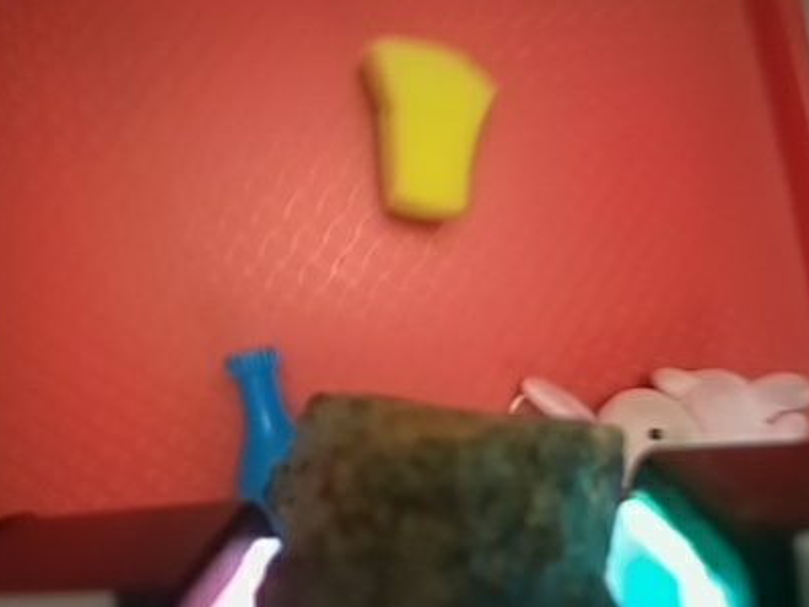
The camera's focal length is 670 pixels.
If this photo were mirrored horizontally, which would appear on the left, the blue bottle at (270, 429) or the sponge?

the sponge

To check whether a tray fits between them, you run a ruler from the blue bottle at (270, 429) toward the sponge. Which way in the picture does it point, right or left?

right

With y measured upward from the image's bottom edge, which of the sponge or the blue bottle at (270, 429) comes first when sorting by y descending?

the sponge

